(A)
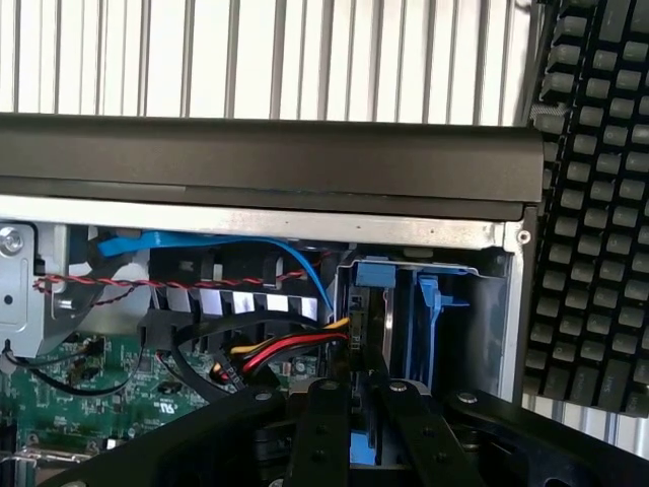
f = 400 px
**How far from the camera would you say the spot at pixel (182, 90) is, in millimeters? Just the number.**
345

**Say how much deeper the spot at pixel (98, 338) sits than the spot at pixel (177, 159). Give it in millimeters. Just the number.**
174

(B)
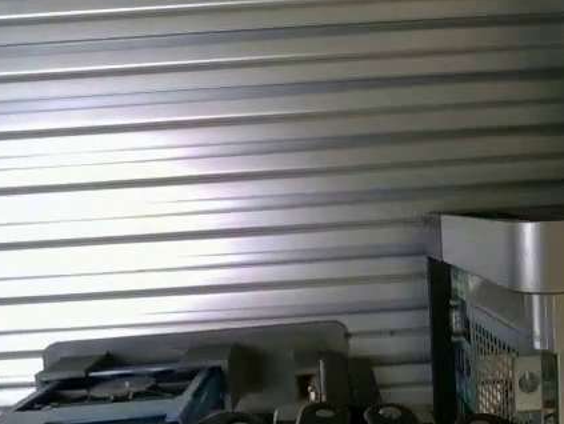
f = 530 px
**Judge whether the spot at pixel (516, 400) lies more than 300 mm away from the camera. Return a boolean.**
False

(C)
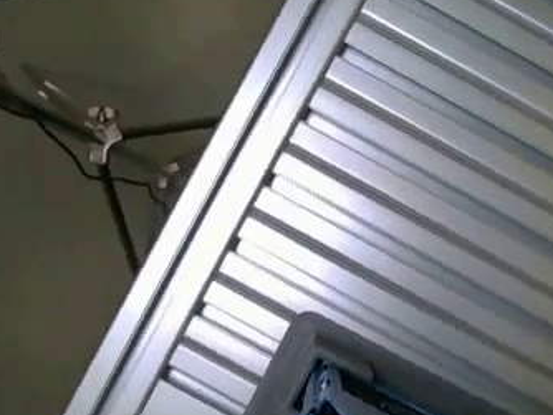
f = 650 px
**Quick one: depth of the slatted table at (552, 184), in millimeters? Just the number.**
347

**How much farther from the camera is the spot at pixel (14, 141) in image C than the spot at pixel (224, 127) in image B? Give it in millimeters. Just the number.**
880

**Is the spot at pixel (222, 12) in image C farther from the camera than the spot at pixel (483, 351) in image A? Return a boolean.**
True

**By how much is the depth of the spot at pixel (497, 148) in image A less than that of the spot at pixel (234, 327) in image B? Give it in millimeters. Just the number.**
233

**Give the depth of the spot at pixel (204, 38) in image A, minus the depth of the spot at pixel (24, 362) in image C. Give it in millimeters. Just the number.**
-870

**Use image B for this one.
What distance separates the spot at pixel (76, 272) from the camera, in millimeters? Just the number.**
385

